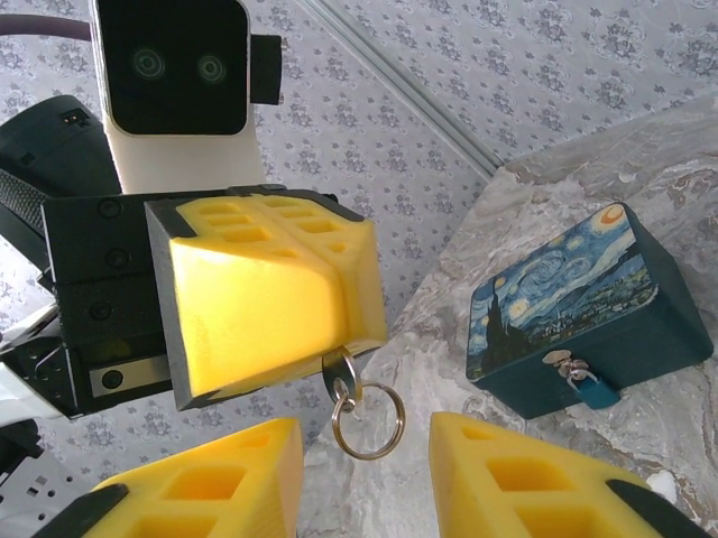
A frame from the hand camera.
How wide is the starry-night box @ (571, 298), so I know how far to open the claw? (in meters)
around 0.192 meters

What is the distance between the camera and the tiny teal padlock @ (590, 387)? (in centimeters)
around 34.2 centimeters

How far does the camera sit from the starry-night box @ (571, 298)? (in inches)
around 13.6 inches

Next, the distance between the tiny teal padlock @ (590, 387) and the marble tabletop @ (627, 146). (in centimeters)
around 34.7 centimeters

